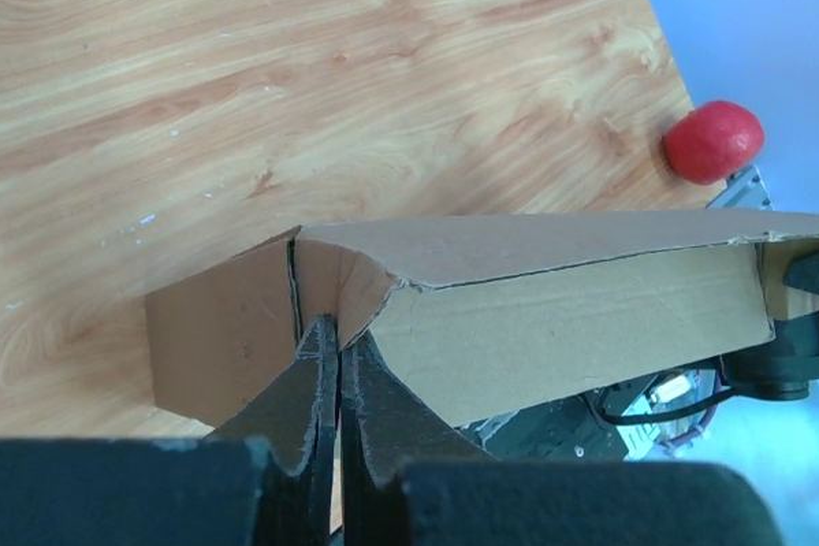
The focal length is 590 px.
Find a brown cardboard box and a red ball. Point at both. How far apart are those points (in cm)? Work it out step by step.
Brown cardboard box: pixel (520, 309), depth ≈ 20.0 cm
Red ball: pixel (714, 141), depth ≈ 54.1 cm
Difference in the image plane ≈ 30.9 cm
Depth difference = 54.1 − 20.0 = 34.1 cm
Distance = √(difference in the image plane² + depth difference²) = √(30.9² + 34.1²) = 46.0 cm
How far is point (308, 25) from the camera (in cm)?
39.8
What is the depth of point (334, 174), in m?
0.390
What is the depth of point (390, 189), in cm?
41.1
